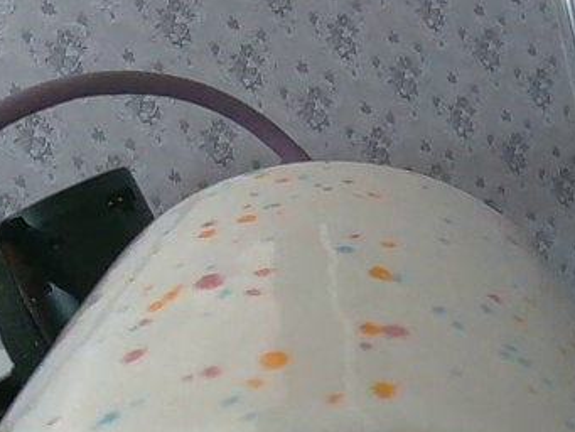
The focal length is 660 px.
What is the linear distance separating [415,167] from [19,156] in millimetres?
435

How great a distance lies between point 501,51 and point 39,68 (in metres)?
0.525

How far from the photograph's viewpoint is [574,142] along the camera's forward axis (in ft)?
2.767

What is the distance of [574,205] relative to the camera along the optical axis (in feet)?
2.787

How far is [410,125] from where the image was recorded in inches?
30.89

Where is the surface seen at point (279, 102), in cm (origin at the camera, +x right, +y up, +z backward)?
(-0.8, 12.4, -74.4)

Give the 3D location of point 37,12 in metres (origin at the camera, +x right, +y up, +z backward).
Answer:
(-0.244, 0.197, -0.677)

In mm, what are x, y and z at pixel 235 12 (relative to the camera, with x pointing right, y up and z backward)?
(-54, 214, -727)

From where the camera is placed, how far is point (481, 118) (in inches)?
31.81

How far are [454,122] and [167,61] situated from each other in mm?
340

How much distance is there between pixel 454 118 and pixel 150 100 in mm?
354

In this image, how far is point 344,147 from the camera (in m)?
0.765

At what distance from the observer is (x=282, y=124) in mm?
746

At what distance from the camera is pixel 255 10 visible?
28.82 inches

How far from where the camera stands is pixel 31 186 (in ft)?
2.233

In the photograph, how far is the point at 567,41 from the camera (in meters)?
0.827

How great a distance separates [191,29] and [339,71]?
0.169m
